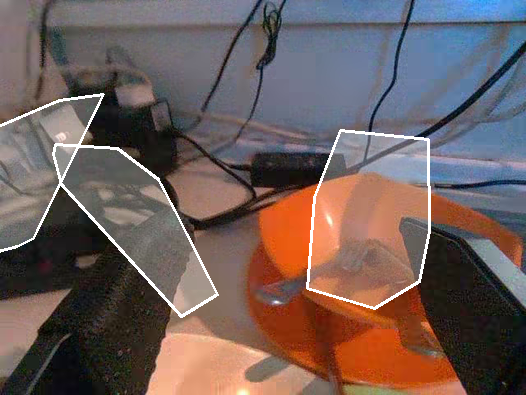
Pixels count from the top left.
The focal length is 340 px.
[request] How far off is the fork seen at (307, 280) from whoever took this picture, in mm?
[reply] 216 millimeters.
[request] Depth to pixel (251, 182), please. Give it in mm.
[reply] 473 millimeters.
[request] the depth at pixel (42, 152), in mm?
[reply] 509 millimeters.
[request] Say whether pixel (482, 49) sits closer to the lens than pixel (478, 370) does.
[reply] No.
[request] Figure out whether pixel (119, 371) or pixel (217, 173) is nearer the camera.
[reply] Pixel (119, 371).
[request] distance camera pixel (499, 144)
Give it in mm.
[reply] 416 millimeters.
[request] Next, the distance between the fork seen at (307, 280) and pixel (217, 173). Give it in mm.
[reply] 321 millimeters.
